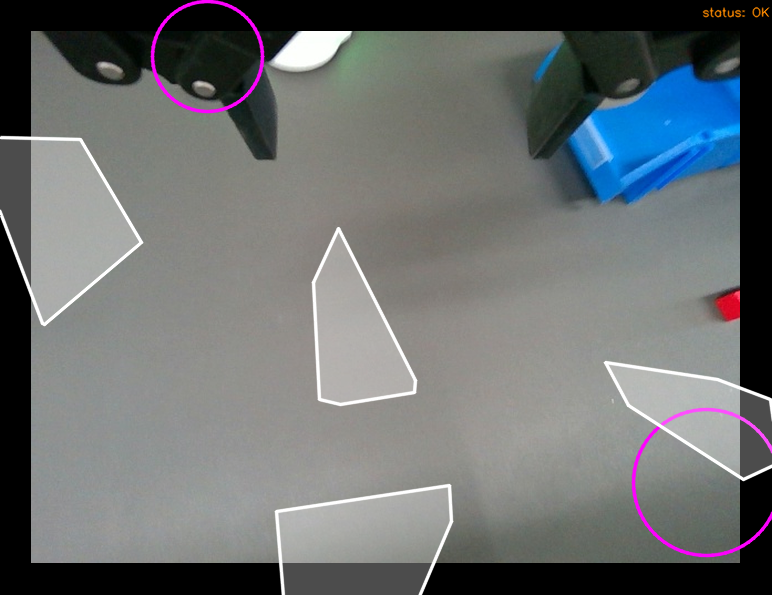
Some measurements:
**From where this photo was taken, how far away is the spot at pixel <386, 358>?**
56.1 cm.

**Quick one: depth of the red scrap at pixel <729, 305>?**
60.2 cm.

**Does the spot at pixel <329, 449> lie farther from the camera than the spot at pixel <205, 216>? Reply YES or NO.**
NO.

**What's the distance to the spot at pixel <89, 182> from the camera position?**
61.6 cm.

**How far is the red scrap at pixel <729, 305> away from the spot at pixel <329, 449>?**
58.9 cm.

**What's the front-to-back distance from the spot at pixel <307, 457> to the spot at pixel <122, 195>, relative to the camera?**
9.6 cm.

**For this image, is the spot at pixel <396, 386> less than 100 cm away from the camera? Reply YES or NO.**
YES.

